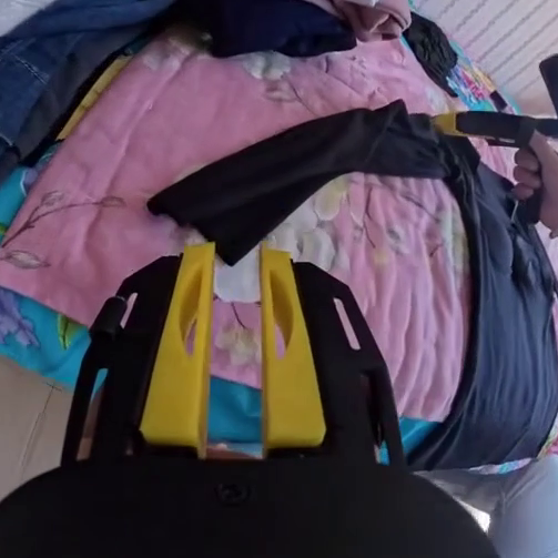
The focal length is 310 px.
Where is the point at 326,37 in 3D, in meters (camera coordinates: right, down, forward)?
(0.074, -0.321, 0.342)

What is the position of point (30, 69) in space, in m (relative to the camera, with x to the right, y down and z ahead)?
(-0.190, -0.160, 0.156)

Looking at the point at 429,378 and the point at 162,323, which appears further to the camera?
the point at 429,378

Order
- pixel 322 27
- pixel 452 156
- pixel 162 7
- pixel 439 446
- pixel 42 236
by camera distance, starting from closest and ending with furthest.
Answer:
pixel 42 236
pixel 162 7
pixel 322 27
pixel 439 446
pixel 452 156

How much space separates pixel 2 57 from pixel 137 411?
25.9cm

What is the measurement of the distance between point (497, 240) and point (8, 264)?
0.654 meters

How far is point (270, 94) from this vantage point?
318 millimetres

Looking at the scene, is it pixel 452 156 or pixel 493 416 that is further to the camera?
pixel 452 156

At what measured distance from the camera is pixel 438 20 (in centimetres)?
131.6

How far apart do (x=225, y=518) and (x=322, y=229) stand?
0.267 metres

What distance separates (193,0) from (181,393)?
379 mm

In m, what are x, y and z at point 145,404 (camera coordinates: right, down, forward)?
(-0.030, 0.030, 0.066)

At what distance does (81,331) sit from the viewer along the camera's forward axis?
0.676ft

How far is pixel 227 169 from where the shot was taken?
0.253 meters

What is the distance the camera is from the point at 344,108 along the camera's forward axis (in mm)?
393

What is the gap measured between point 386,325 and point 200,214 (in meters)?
0.209

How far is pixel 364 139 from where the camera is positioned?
359mm

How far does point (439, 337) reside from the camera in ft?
1.147

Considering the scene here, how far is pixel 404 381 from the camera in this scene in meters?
0.313

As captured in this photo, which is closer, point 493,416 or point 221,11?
point 221,11

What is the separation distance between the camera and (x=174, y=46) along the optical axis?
0.277 m

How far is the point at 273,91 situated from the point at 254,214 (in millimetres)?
176

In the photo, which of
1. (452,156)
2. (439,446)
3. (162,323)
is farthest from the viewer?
(452,156)
